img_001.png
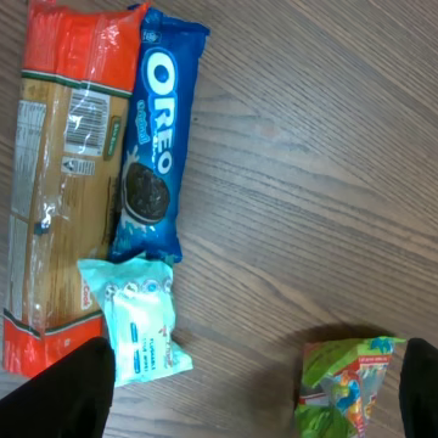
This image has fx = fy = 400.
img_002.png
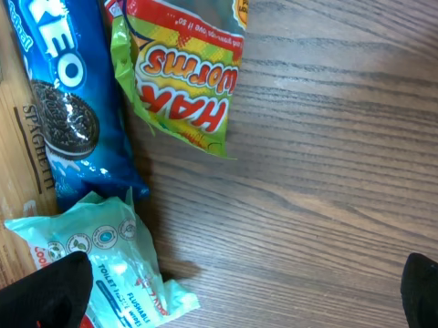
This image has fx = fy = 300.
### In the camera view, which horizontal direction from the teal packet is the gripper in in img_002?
Right.

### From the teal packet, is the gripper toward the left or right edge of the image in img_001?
Right.

